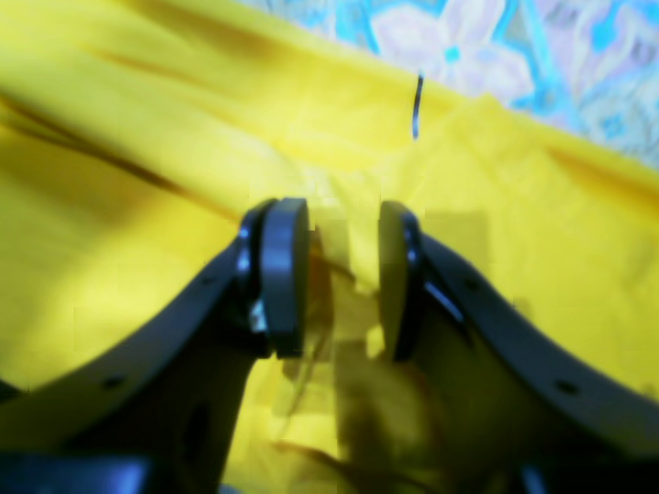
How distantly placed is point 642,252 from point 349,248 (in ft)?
0.44

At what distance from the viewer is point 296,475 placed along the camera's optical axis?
0.15 metres

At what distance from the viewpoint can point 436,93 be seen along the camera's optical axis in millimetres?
172

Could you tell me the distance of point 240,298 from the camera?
0.09 metres

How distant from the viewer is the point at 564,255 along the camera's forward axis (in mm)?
162

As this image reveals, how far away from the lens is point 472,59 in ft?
0.58

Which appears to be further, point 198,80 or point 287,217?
point 198,80

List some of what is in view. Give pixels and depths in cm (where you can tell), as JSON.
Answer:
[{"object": "thin dark strand", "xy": [417, 106]}, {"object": "T-shirt", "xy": [68, 205], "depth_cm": 17.2}]

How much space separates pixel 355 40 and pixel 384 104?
1.37 inches

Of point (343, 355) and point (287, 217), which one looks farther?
point (343, 355)

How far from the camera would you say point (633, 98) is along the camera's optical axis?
175mm

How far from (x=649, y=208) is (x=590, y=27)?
0.301 feet

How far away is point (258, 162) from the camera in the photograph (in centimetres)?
16.9

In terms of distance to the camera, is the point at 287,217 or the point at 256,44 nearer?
the point at 287,217

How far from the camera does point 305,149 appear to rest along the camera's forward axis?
17.4 cm

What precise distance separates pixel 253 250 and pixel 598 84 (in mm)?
187

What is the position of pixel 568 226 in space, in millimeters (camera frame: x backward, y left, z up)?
(-163, -106, 9)

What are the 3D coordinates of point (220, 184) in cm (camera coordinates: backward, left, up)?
(-16.6, 4.8, 2.7)
